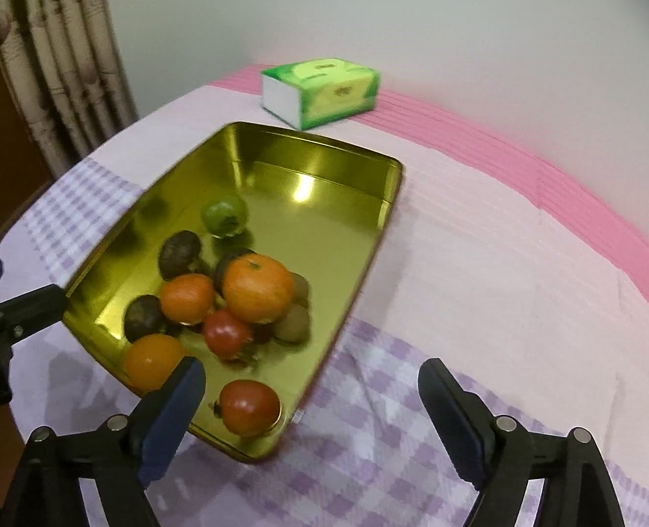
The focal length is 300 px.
Measured from the camera, the spot at pixel [522, 340] is 19.5 cm away.
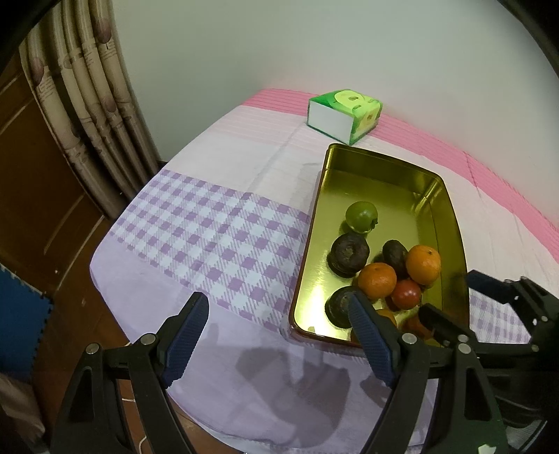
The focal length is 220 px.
Measured from the camera, the spot at pixel [263, 187] is 27.5 cm away.
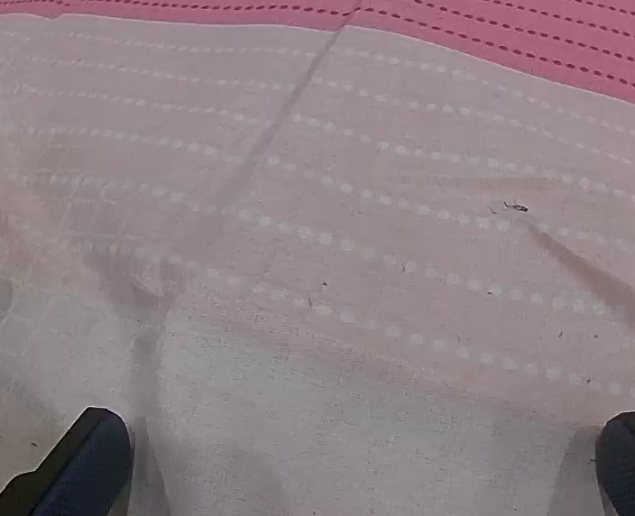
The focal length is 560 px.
Measured from the camera, the spot at pixel [546, 237] is 14.1 cm away.
